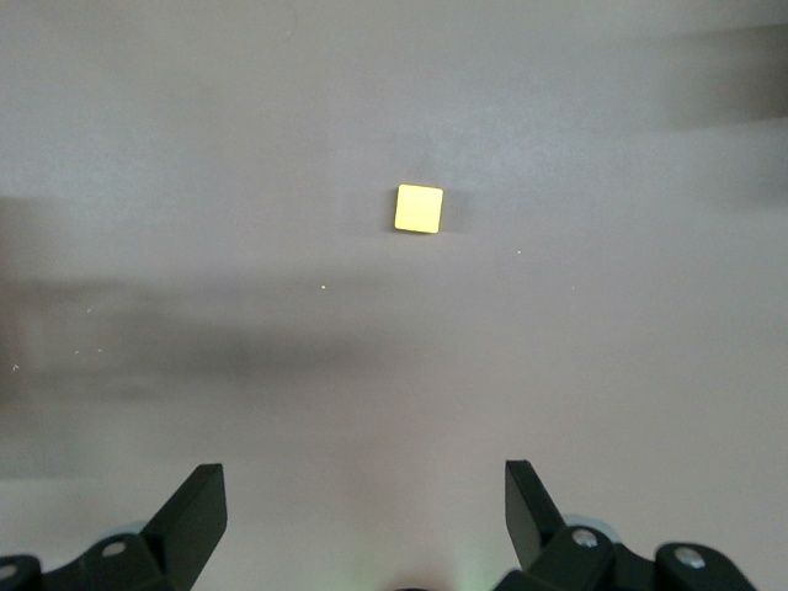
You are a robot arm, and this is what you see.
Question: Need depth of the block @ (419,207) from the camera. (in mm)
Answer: 537 mm

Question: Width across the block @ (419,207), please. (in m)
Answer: 0.051 m

